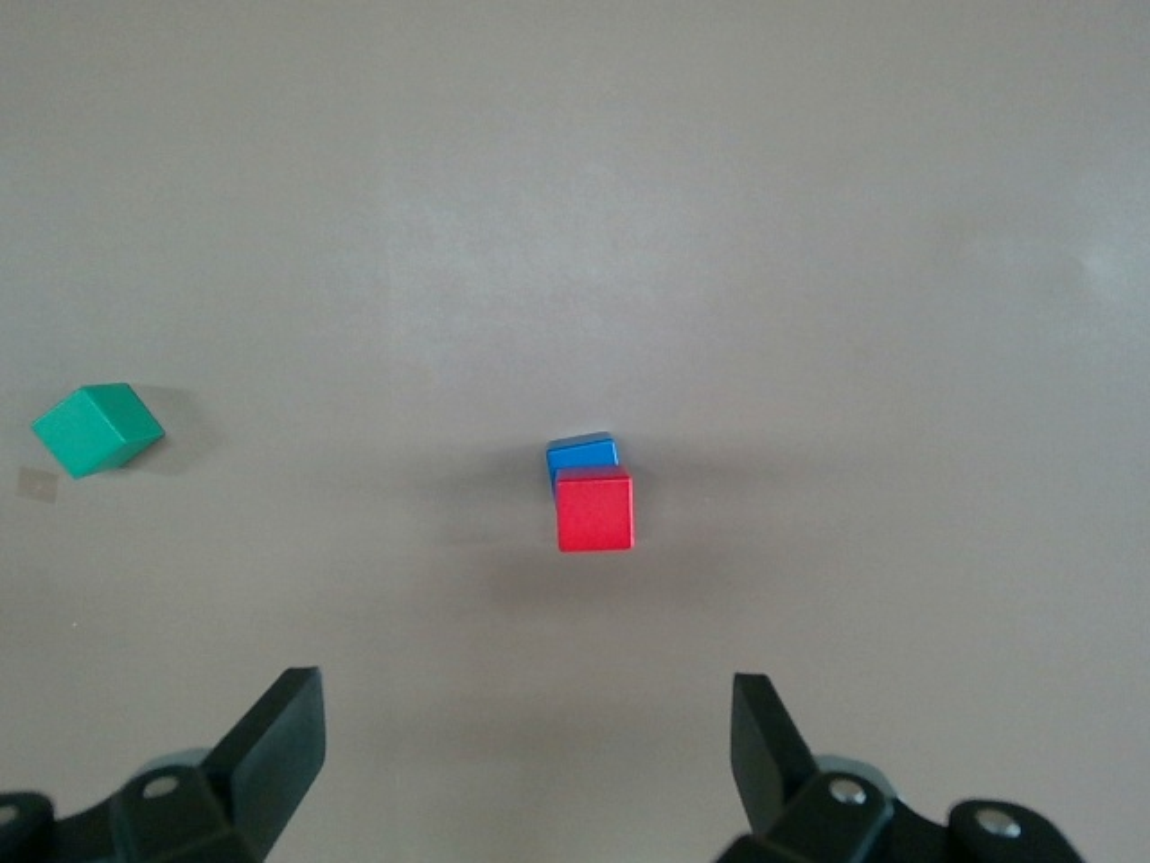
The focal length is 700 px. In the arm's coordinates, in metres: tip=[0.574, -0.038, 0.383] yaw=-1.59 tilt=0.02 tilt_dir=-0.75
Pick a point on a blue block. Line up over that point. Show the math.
Blue block: pixel (588, 450)
Going straight down, the gripper lands at: (552, 472)
Gap right in the image ≈ 0.026 m
Gap up in the image ≈ 0.015 m
Image right, in the arm's axes = (cos(yaw), sin(yaw)) = (cos(-1.59), sin(-1.59)) = (-0.019, -1.000)
Image up, in the arm's axes = (-sin(yaw), cos(yaw)) = (1.000, -0.019)
Move = gap right × image right + gap up × image up = 0.026 × (-0.019, -1.000) + 0.015 × (1.000, -0.019) = (0.015, -0.026) m
Goal = tip + move = (0.574, -0.038) + (0.015, -0.026) = (0.589, -0.064) m
Distance to move = √(0.015² + (-0.026)²) = 0.030 m
Already lined up (within 0.02 m)? 0.030 ≥ 0.02, so no
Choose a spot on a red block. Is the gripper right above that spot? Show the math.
Red block: pixel (593, 495)
Going straight down, the gripper lands at: (552, 472)
Gap right in the image ≈ 0.027 m
Gap up in the image ≈ -0.007 m
Image right, in the arm's axes = (cos(yaw), sin(yaw)) = (cos(-1.59), sin(-1.59)) = (-0.019, -1.000)
Image up, in the arm's axes = (-sin(yaw), cos(yaw)) = (1.000, -0.019)
Move = gap right × image right + gap up × image up = 0.027 × (-0.019, -1.000) + (-0.007) × (1.000, -0.019) = (-0.008, -0.027) m
Goal = tip + move = (0.574, -0.038) + (-0.008, -0.027) = (0.566, -0.065) m
Distance to move = √((-0.008)² + (-0.027)²) = 0.028 m
Lined up (within 0.02 m)? 0.028 ≥ 0.02, so no
